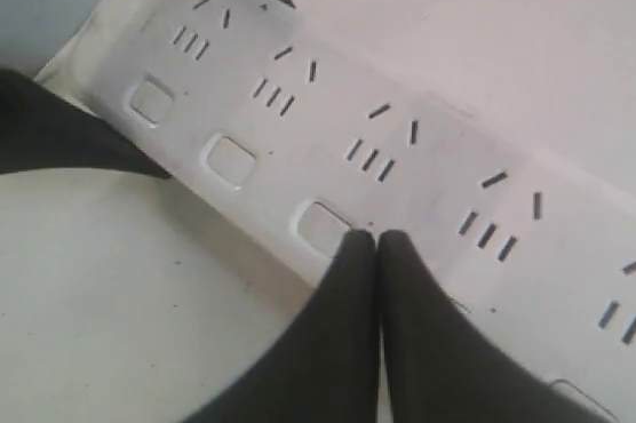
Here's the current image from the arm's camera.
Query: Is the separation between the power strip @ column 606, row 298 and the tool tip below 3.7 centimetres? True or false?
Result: false
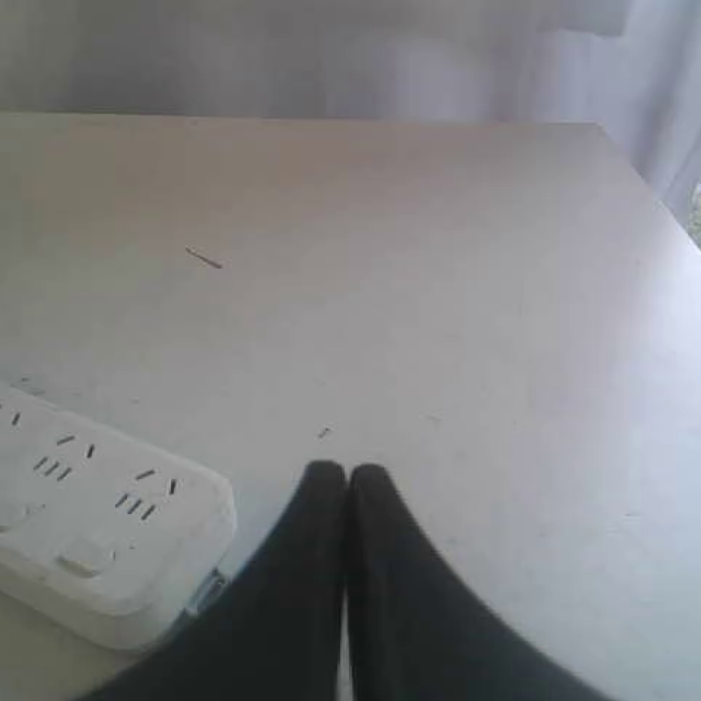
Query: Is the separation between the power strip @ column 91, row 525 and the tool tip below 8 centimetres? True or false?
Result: false
